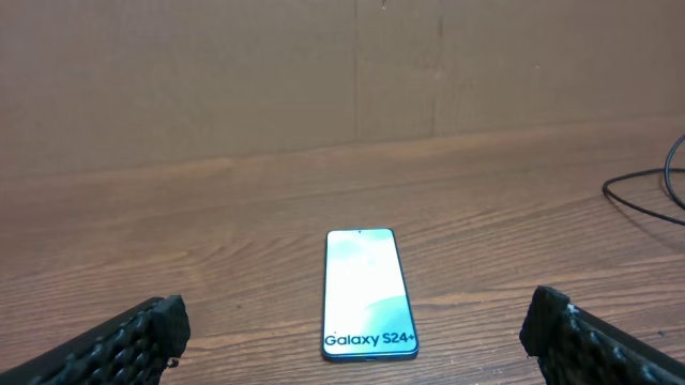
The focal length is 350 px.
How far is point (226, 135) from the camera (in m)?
0.592
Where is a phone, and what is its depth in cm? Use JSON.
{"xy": [369, 327], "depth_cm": 28.4}
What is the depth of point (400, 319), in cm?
29.0
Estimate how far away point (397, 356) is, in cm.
26.5
